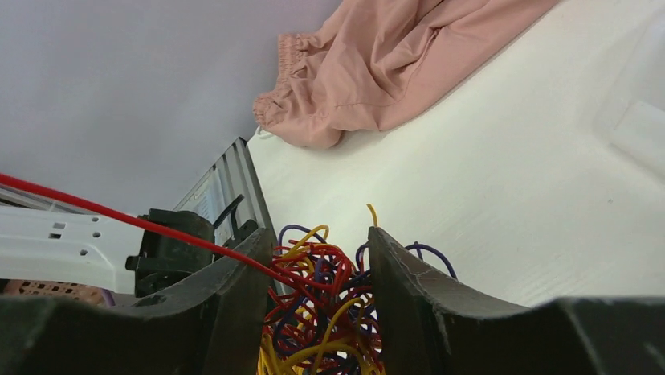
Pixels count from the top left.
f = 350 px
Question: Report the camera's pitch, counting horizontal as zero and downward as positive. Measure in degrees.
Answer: 41

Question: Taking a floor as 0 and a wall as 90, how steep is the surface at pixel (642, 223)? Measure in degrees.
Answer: 0

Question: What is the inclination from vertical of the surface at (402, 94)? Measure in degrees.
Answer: 76

